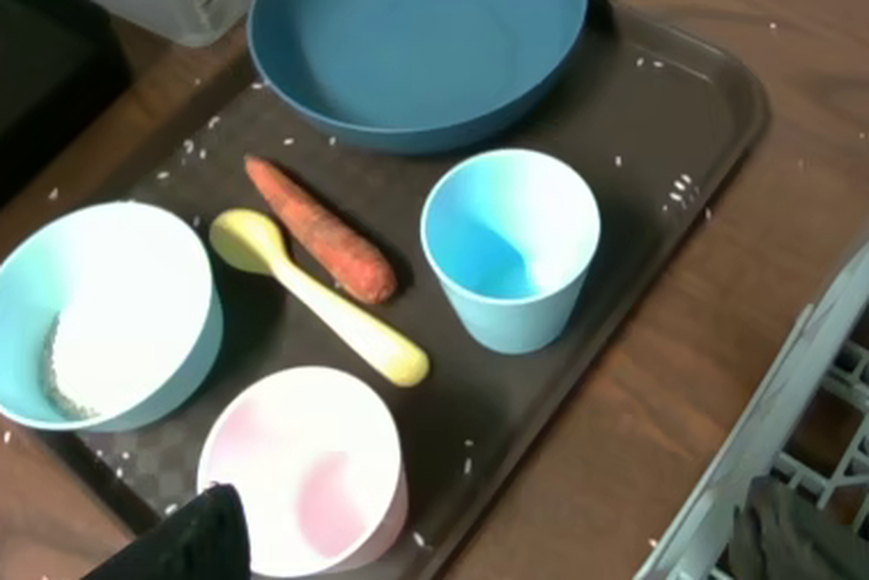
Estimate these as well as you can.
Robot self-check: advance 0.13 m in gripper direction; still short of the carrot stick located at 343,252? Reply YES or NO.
YES
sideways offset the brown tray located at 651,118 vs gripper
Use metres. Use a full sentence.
The side-to-side move that centers the gripper on the brown tray located at 651,118 is 0.101 m right.
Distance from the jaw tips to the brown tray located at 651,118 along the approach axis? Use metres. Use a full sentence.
The remaining forward travel before the fingers are even with the brown tray located at 651,118 is 0.370 m.
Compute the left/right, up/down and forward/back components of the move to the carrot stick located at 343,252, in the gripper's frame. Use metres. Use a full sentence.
The hand-frame displacement from the fingertips to the carrot stick located at 343,252 is 0.071 m left, 0.079 m down and 0.284 m forward.
